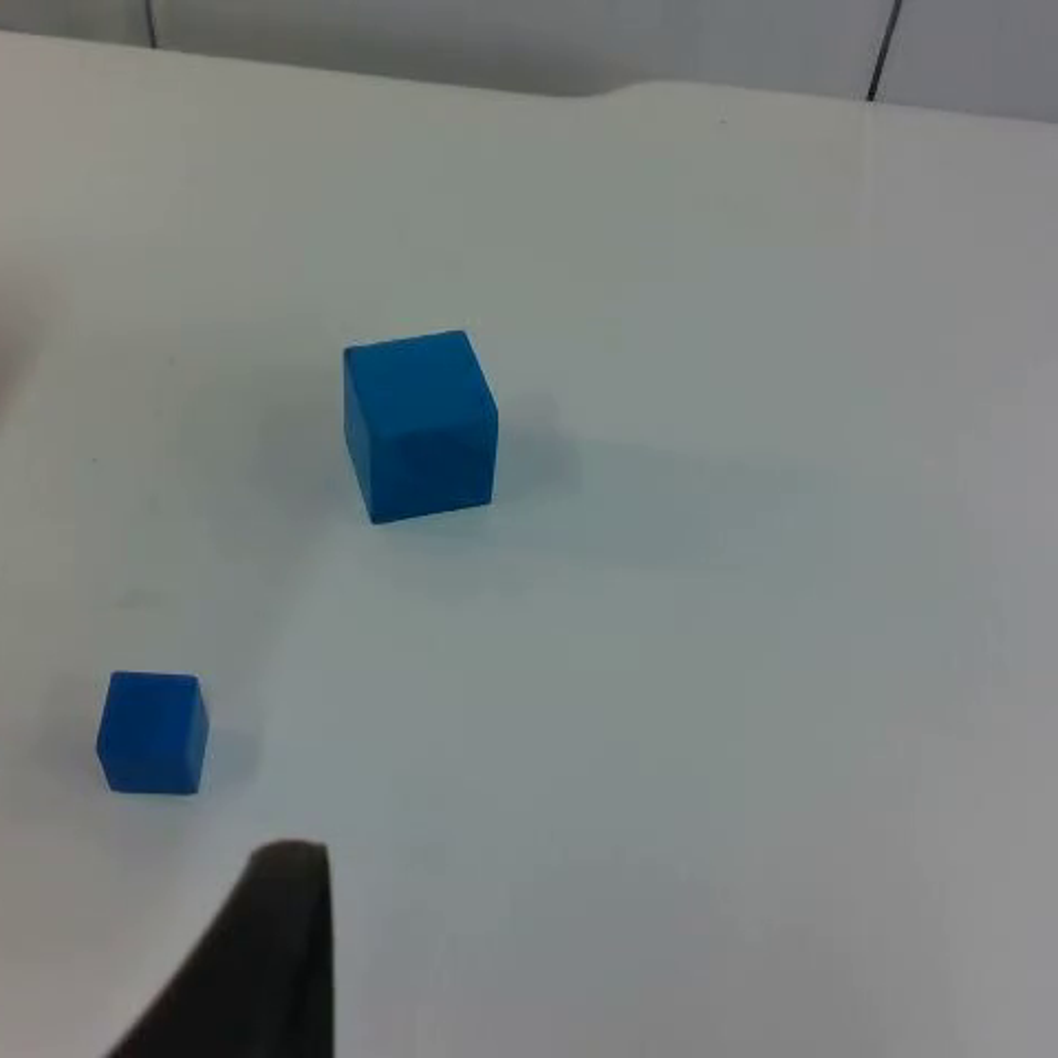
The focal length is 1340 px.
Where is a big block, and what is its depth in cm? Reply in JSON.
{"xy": [422, 424], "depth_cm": 48.7}
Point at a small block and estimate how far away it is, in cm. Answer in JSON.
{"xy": [150, 735], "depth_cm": 42.7}
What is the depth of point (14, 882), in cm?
42.5
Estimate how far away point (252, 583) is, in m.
0.504
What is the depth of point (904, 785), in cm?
44.7
